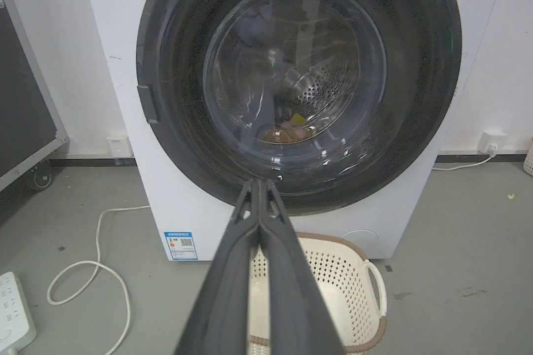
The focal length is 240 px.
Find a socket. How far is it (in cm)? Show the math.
Position in the image: (493, 137)
Edges: (487, 153), (497, 130)
Span in pixels = sqrt((497 - 487)**2 + (153 - 130)**2) = 25 px
Physical span ~ 10.8 cm
Depth = focal length * physical span / span in pixels = 240 * 10.8 / 25 = 103.7 cm
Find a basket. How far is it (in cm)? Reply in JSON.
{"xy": [339, 263], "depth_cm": 57.9}
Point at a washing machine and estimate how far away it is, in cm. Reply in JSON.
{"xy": [293, 91], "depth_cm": 44.9}
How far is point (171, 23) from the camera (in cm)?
34.0
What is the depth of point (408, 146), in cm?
42.0
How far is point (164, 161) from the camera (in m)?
0.485
